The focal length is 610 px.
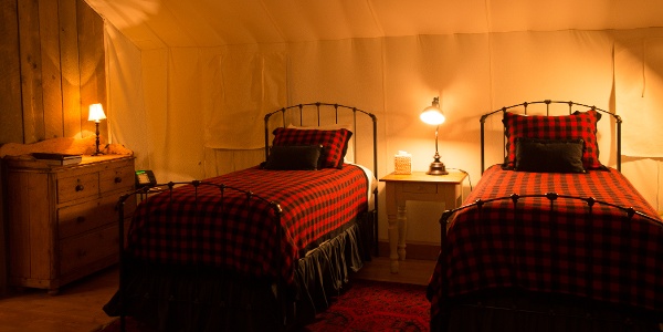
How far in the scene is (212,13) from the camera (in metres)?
4.74

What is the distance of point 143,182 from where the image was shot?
195 inches

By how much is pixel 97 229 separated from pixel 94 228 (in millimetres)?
35

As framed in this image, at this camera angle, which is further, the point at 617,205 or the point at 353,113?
the point at 353,113

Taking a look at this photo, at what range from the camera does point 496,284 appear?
8.23ft

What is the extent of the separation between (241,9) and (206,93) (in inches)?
34.8

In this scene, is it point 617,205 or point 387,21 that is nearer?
point 617,205

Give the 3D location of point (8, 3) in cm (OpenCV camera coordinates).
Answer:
(-210, -105, 400)

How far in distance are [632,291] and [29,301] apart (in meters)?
3.32

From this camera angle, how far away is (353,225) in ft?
13.4

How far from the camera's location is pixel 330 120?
15.9 ft

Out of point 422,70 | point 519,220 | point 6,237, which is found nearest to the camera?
point 519,220

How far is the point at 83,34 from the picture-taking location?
15.6 feet

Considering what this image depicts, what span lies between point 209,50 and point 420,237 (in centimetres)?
234

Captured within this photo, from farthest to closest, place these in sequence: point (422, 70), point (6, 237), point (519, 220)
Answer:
point (422, 70)
point (6, 237)
point (519, 220)

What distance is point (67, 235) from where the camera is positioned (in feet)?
12.9

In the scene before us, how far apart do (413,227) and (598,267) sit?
231cm

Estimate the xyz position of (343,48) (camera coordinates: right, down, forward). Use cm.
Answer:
(9, -91, 477)

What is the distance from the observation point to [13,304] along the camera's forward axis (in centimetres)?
369

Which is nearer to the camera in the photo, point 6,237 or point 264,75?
point 6,237

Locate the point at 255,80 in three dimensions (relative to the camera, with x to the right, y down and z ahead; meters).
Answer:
(-0.62, -0.70, 5.03)

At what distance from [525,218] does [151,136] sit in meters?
3.79

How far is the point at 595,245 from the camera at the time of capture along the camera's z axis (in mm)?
2398
